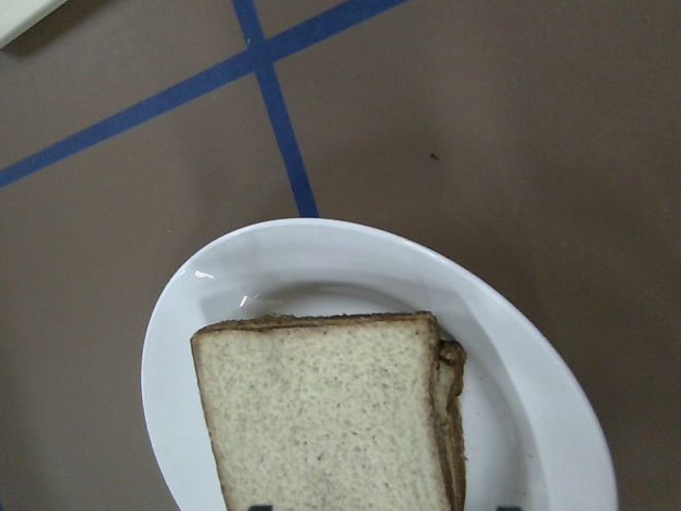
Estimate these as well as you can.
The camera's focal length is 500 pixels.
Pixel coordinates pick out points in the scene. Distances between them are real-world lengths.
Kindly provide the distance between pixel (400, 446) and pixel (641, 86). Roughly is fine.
0.15 metres
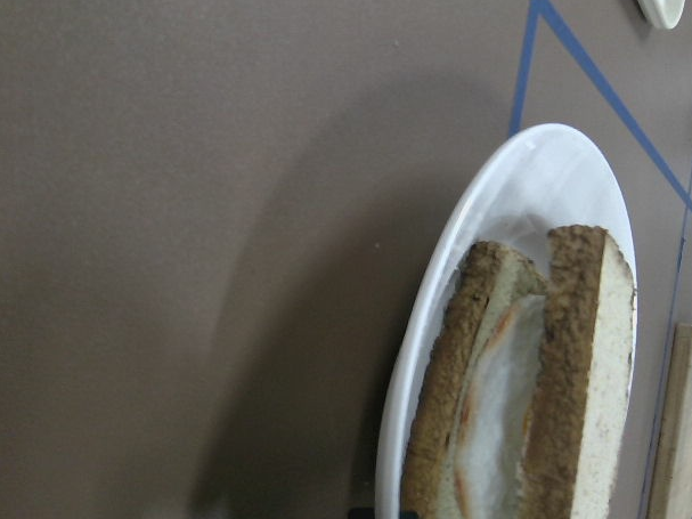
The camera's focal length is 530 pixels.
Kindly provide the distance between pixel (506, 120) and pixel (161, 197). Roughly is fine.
0.16 metres
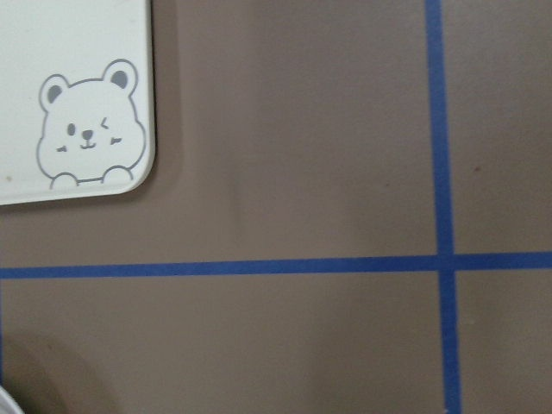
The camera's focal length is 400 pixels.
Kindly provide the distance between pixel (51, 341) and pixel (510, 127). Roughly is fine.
0.40 metres
